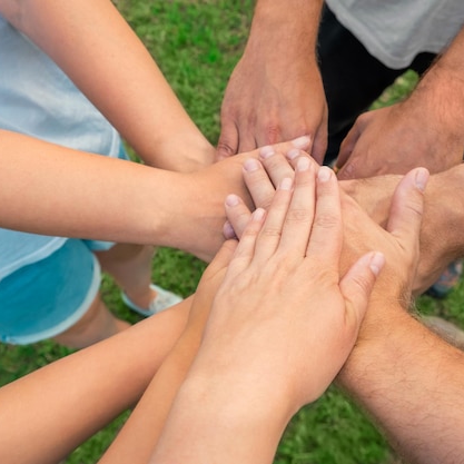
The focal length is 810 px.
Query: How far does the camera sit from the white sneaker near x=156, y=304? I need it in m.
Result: about 1.84 m
